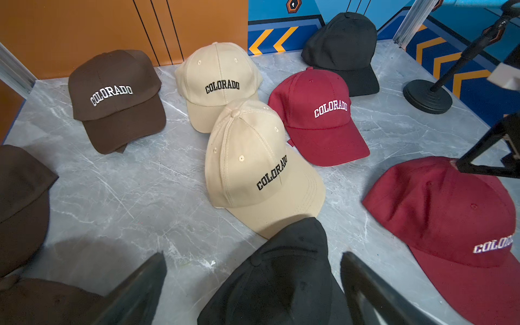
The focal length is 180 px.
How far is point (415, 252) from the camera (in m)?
0.305
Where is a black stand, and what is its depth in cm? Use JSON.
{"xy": [425, 94], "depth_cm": 48.5}
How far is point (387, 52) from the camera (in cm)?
61.8
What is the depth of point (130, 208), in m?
0.325
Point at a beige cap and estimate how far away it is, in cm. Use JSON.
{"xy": [217, 77], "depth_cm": 39.8}
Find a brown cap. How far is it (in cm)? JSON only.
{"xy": [114, 85], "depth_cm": 36.6}
